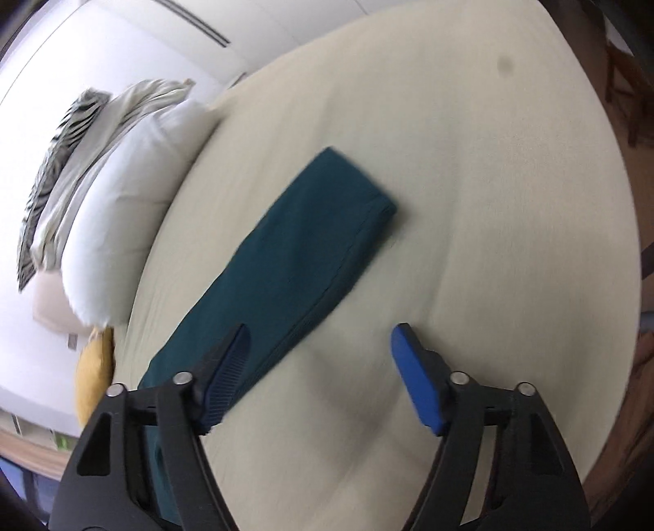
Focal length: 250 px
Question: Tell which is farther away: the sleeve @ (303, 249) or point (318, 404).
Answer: the sleeve @ (303, 249)

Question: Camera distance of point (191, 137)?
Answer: approximately 53.2 cm

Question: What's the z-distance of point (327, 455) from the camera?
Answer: approximately 11.5 cm

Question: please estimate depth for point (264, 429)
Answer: approximately 14.6 cm

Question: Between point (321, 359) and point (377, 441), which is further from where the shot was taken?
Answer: point (321, 359)

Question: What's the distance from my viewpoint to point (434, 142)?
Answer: approximately 14.1 cm

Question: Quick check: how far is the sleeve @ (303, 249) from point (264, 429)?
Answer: approximately 12.9 cm

